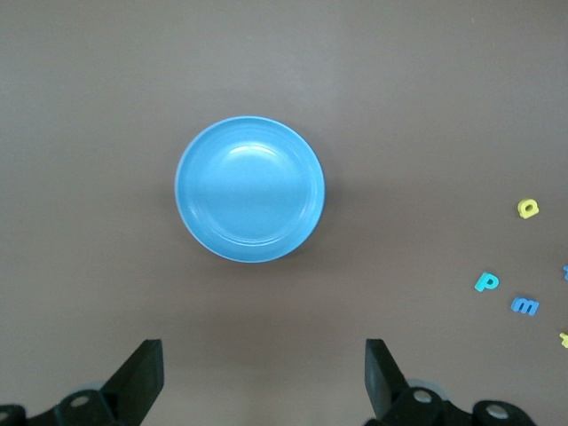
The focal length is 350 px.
Operator: Is the closest approach of the TCP's axis to the blue plate at (251, 186) within 5cm? (Y/N)
Robot: N
Operator: From the tips of the fingers, how far forward along the approach axis is the blue plate at (251, 186)? Roughly is fine.
Robot: Still 32cm.
